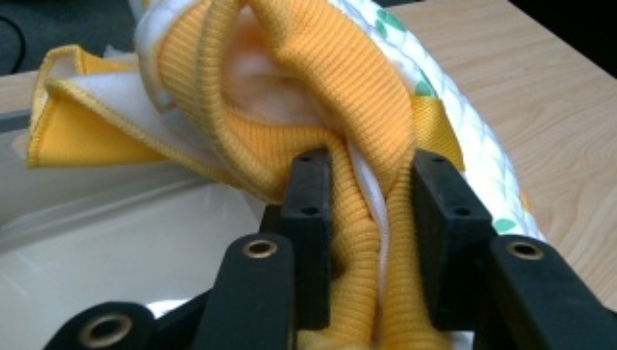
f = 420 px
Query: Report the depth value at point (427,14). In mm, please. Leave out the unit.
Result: 559
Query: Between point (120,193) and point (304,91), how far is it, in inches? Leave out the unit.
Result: 9.9
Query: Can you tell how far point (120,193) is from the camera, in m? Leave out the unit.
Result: 0.311
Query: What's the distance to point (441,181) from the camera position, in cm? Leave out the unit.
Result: 8.7
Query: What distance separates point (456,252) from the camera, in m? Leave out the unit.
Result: 0.076
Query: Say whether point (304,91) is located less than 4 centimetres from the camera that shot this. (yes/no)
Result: No
